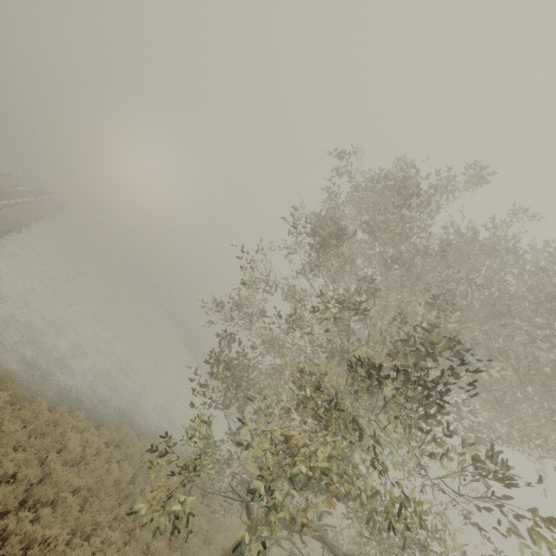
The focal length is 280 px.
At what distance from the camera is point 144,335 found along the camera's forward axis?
32344mm

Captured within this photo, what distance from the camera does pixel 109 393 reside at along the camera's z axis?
15844 millimetres

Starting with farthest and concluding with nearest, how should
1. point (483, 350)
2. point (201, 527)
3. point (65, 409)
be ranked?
point (201, 527) → point (65, 409) → point (483, 350)

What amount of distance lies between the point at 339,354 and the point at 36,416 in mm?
11320

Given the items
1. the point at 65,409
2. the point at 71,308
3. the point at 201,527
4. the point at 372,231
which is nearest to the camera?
the point at 372,231

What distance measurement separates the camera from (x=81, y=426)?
37.5ft

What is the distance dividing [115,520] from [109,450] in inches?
113

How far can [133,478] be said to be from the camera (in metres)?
11.9

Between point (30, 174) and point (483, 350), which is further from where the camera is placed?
point (30, 174)

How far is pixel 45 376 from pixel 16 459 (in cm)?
558

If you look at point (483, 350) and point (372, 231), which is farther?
point (483, 350)

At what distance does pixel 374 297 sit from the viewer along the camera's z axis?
23.2 feet

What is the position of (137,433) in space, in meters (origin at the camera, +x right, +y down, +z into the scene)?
(-7.48, 8.31, 14.82)

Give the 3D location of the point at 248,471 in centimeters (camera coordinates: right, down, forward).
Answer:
(-133, 858, 1234)

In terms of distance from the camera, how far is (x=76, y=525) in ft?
26.4

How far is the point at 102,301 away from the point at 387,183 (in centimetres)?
3190

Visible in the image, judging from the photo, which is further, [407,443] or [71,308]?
[71,308]

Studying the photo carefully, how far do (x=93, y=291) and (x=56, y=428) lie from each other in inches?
937

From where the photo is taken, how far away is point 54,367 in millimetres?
13742

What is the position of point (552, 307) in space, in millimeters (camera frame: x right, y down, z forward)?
(6925, 757, 7023)

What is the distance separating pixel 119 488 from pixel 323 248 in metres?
11.5

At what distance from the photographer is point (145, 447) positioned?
13.6 meters

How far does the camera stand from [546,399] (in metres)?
7.38
